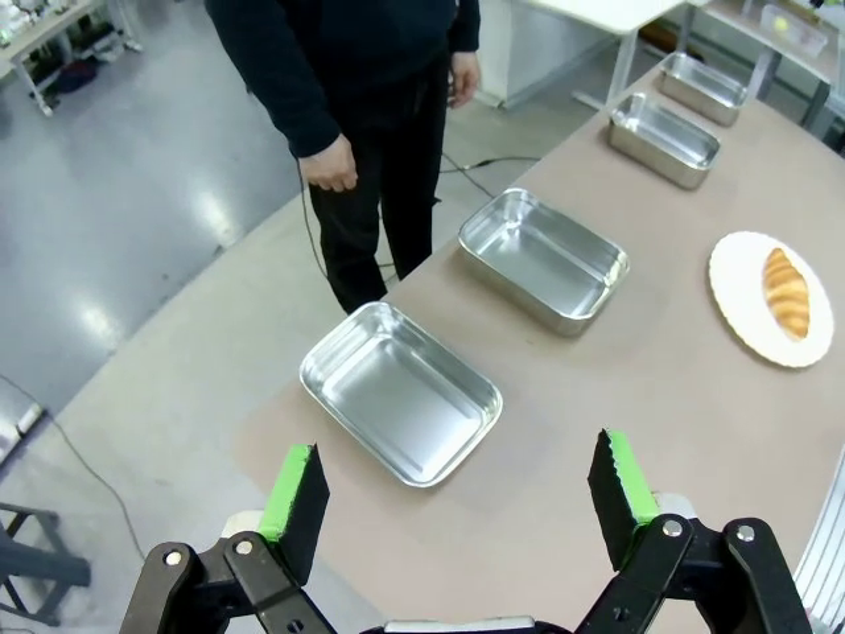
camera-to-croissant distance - 52.1 centimeters
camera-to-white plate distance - 57.6 centimeters
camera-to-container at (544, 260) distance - 59.1 centimeters
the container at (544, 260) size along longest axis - 18.8 centimeters
